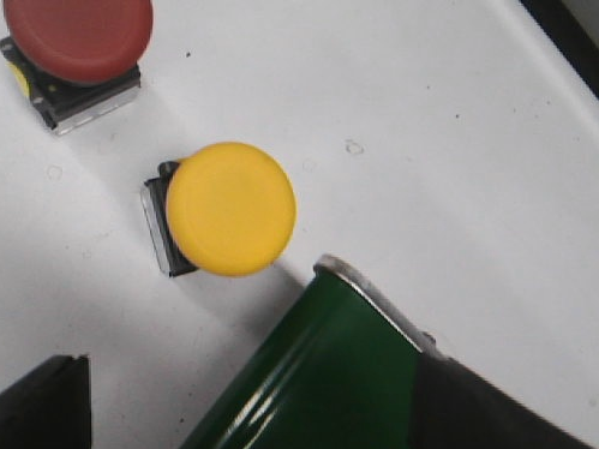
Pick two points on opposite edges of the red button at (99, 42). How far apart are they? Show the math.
True span ≈ 3.4 cm
Endpoints: (15, 42), (148, 42)
Span in the image = 148 - 15 = 133 px
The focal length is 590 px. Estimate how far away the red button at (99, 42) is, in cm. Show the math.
Distance = focal length * true span / span in the image = 590 * 3.4 / 133 = 15.1 cm
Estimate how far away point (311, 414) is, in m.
0.180
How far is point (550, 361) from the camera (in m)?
0.296
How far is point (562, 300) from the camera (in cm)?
29.9
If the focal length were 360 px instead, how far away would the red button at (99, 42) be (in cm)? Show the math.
Distance = focal length * true span / span in the image = 360 * 3.4 / 133 = 9.2 cm
